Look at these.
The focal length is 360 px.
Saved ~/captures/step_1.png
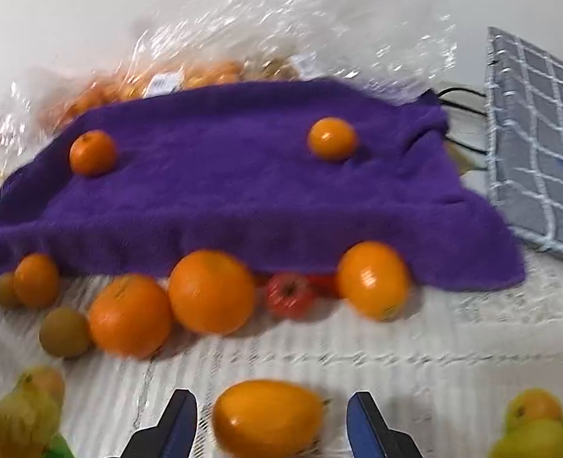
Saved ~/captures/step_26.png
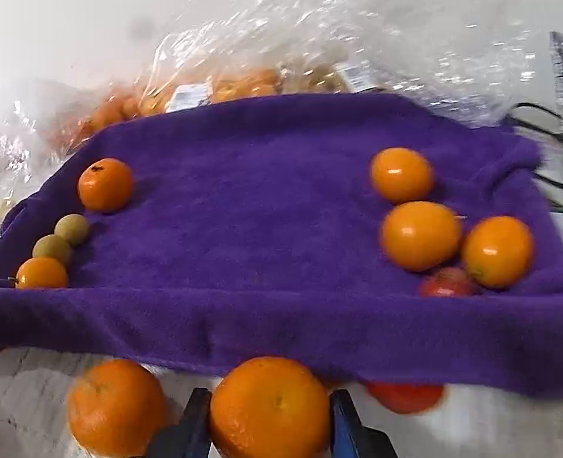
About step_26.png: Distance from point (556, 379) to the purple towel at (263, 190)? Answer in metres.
0.193 meters
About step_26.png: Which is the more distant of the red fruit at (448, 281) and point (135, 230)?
Point (135, 230)
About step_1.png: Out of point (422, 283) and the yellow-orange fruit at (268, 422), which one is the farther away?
Point (422, 283)
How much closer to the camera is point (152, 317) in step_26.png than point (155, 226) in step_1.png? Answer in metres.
0.048 meters
